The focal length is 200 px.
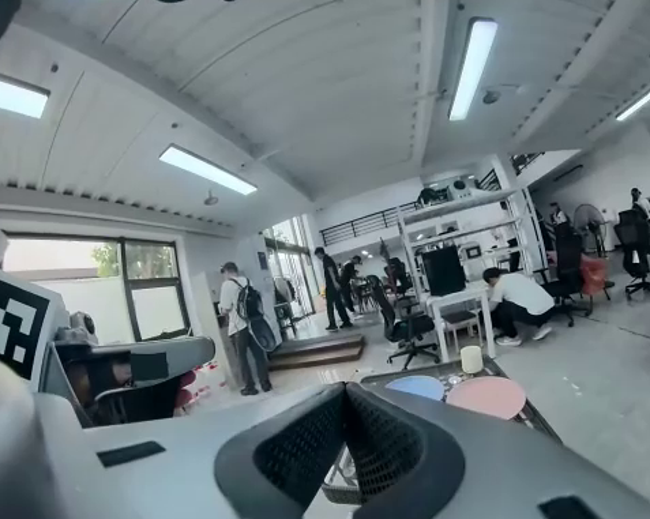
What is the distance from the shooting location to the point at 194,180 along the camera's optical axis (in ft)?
7.944

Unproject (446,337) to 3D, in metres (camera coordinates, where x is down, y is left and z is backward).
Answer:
(1.026, -1.625, -2.348)

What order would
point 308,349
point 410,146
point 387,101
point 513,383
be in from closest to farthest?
point 513,383
point 387,101
point 410,146
point 308,349

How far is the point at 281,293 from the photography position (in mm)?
5122

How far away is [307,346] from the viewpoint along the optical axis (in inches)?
134.99

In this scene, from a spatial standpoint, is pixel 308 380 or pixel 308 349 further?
pixel 308 349

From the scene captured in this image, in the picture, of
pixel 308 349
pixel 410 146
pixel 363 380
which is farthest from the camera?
pixel 308 349

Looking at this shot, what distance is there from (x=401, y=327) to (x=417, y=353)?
1.252 ft

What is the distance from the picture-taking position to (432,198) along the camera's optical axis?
2.795 m

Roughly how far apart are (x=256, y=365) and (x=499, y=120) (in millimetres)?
4778

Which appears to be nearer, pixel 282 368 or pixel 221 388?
pixel 221 388

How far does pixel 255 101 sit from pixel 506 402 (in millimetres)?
2495

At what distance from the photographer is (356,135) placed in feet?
7.863

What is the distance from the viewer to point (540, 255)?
2258 mm

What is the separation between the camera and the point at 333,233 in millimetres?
5890

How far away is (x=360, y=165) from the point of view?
3.117 m

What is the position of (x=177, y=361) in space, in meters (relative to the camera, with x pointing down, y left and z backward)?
(0.078, 0.122, -0.138)

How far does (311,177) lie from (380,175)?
3.779ft

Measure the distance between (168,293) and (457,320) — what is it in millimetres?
4104

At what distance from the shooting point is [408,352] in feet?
7.053

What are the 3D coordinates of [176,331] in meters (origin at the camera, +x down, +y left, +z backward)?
(1.066, 2.374, -2.802)

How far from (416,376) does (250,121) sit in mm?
2419

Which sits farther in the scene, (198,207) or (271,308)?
(271,308)
